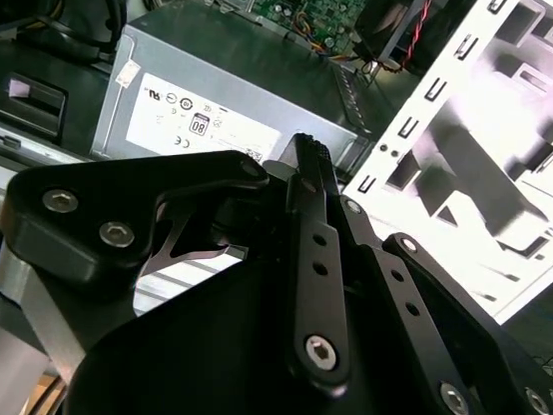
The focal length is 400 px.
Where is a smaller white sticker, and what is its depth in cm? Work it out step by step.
Pixel: (131, 67)
Edge pixels: (120, 84), (135, 62)
Size in the image = sqrt((135 - 120)^2 + (84 - 62)^2) = 27 px
Actual size: about 1.4 cm
Distance from the camera = focal length * actual size / size in the image = 400 * 1.4 / 27 = 20.7 cm
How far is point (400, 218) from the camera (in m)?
0.441
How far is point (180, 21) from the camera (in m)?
0.234
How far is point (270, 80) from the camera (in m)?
0.223
